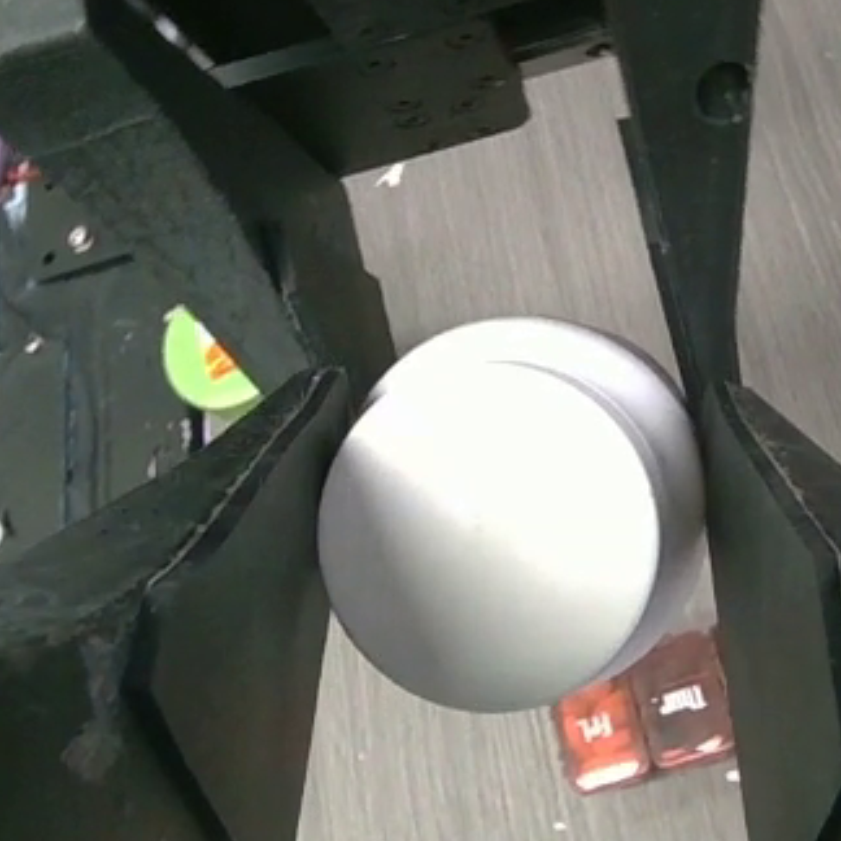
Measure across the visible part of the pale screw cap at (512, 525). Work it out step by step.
Real size ≈ 4.9 cm
Edge pixels: (512, 317), (512, 709)
Size in the image = 709 − 317 = 392 px
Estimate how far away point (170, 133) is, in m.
0.141
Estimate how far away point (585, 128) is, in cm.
47.9
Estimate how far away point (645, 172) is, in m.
0.156
